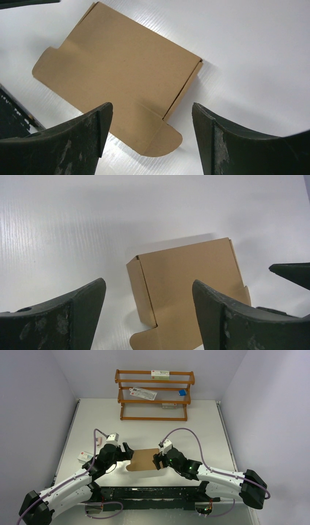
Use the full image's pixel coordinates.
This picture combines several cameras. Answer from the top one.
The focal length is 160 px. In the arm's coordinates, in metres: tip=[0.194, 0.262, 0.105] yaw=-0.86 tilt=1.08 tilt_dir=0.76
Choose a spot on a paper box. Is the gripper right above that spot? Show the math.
Paper box: pixel (120, 65)
Where the gripper would land: (156, 109)
Error right in the image: about -0.047 m
Error up in the image: about 0.057 m
Image right, in the arm's axes = (cos(yaw), sin(yaw)) = (cos(-0.86), sin(-0.86)) = (0.652, -0.758)
Image up, in the arm's axes = (-sin(yaw), cos(yaw)) = (0.758, 0.652)
Move = error right * image right + error up * image up = -0.047 * (0.652, -0.758) + 0.057 * (0.758, 0.652) = (0.013, 0.073) m
Goal = tip + move = (0.194, 0.262) + (0.013, 0.073) = (0.207, 0.335) m
Distance to move = sqrt(0.013^2 + 0.073^2) = 0.074 m
Lined up (within 0.02 m)? 0.074 >= 0.02, so no
